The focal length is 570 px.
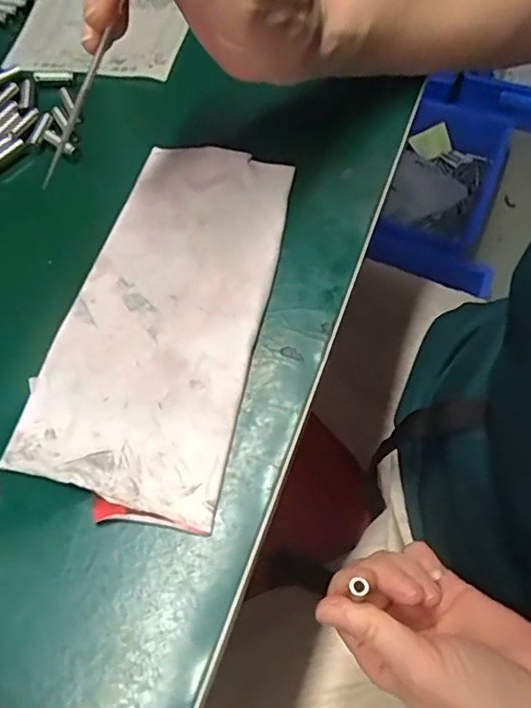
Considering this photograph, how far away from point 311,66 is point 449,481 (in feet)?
0.76

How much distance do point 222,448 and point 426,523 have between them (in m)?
0.20

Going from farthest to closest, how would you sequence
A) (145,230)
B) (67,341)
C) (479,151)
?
(479,151) > (145,230) > (67,341)

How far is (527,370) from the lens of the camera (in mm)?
254

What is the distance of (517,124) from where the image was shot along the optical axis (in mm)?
1355

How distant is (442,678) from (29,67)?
0.39 m

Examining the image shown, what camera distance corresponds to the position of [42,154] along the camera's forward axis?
317mm

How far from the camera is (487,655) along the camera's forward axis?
0.24 meters

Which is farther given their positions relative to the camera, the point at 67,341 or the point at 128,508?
the point at 67,341

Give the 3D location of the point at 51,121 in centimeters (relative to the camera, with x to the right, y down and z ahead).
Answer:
(-12.0, -12.8, 32.0)

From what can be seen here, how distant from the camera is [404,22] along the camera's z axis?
298mm

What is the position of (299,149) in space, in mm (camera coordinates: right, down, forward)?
(16, -104, 309)

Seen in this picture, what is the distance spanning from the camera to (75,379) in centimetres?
23.6

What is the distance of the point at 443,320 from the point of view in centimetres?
49.9

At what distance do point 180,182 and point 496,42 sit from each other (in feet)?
0.61

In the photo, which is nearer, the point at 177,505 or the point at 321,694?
the point at 177,505

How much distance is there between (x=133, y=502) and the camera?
0.688ft

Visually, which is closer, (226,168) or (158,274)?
(158,274)

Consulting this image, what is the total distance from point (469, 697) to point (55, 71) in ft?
1.30

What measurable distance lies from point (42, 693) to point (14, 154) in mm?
267

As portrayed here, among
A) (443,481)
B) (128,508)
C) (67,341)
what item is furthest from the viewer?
(443,481)

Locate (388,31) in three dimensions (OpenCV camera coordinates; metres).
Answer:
(0.057, -0.153, 0.295)

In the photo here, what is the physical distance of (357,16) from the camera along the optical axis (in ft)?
0.91
